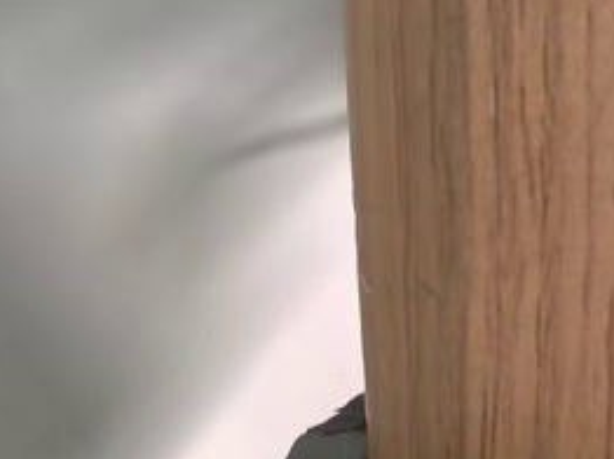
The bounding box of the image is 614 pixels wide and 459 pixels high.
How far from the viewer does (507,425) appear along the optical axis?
0.06m

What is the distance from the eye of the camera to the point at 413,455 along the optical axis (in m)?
0.06

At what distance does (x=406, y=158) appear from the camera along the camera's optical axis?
0.201 ft

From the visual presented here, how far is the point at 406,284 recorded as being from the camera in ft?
0.20

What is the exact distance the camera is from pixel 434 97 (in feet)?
0.20

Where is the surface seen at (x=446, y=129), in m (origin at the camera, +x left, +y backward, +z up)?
(-0.009, -0.059, 0.006)

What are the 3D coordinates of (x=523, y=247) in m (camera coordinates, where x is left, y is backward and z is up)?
(-0.014, -0.059, -0.001)

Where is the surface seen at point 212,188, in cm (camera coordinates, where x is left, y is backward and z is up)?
(2.5, -26.4, 1.1)

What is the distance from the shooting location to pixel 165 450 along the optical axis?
8.95 inches

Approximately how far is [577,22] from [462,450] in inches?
1.13

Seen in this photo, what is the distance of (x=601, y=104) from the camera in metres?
0.06

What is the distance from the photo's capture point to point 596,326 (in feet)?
0.19

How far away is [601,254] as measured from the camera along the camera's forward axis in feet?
0.19
